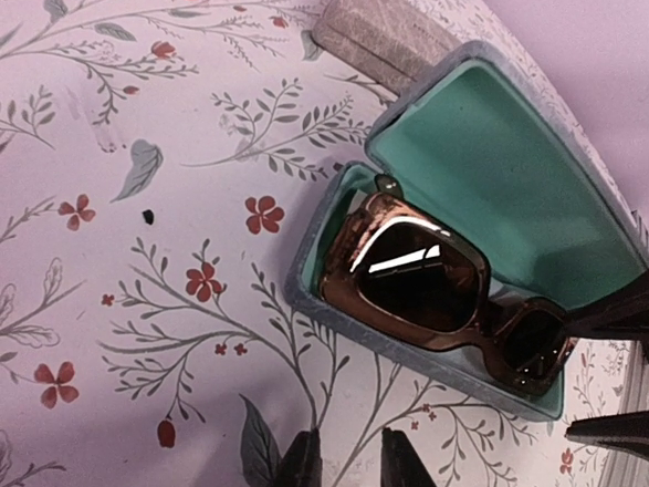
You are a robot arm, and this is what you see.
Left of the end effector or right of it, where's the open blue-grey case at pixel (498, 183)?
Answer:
Right.
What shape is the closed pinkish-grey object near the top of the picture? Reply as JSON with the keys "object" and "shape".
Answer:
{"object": "closed pinkish-grey object", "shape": "long rectangular box"}
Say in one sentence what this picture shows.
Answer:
The picture shows brown sunglasses in an open case on a floral cloth, with dark gripper fingers close by.
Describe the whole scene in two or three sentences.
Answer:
An open blue-grey case with a teal lining sits on a pale cloth printed with red flowers and grey-green leaves, and a pair of brown sunglasses lies inside it. A closed, pinkish-grey textured case or box is behind it near the top. Dark gripper fingers reach in from the right, and more dark tips show at the bottom edge.
